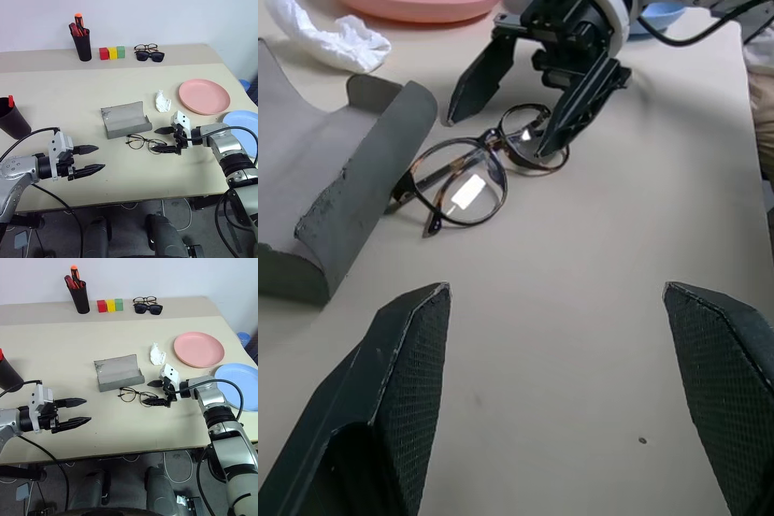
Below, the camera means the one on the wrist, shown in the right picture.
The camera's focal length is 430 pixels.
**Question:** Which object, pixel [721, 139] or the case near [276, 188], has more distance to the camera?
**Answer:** Looks like pixel [721, 139].

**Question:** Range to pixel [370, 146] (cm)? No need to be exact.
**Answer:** The camera is 21 cm from pixel [370, 146].

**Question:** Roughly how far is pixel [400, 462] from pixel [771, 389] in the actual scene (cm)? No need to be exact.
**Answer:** About 6 cm.

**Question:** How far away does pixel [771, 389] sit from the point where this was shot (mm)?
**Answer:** It's roughly 61 mm from the lens.

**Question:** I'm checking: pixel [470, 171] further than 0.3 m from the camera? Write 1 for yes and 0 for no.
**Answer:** 0

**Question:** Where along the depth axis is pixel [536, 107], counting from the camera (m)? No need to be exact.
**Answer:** The camera is 0.31 m from pixel [536, 107].

